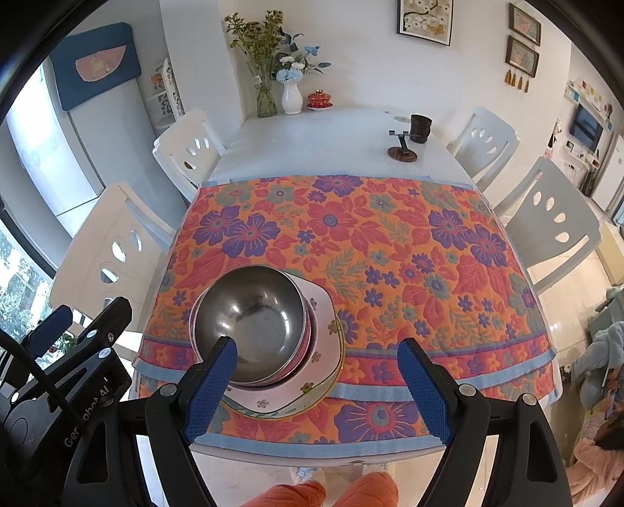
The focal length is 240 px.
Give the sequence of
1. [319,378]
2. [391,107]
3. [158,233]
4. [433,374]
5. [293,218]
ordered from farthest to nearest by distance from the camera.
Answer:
1. [391,107]
2. [158,233]
3. [293,218]
4. [319,378]
5. [433,374]

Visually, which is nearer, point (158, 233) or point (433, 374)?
point (433, 374)

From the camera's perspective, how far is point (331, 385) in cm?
26.0

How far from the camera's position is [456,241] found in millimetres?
411

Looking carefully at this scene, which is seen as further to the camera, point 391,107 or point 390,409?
point 391,107

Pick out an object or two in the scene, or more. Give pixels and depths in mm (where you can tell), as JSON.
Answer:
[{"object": "floral cloth", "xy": [351, 242], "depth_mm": 421}, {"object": "steel bowl", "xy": [252, 312], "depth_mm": 249}, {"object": "red lidded cup", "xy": [320, 100], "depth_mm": 823}, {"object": "white flowered plate", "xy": [322, 345]}, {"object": "small stand", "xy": [403, 150], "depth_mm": 601}, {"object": "dark mug", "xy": [420, 129], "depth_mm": 629}]

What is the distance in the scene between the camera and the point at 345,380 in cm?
29.0

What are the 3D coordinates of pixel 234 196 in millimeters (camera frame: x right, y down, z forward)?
(-183, -186, 516)

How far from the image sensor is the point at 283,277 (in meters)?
0.224

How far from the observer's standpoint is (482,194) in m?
0.509

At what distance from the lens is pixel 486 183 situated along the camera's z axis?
69.7 cm

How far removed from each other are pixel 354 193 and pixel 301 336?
1.293 feet

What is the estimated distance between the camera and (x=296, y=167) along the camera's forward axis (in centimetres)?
58.7

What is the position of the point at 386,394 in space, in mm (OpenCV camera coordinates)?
(94, 153, 276)

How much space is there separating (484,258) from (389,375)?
0.304 metres

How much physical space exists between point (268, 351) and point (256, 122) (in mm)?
973

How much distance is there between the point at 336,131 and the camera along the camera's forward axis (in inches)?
28.60

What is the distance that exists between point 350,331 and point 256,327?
14.3cm
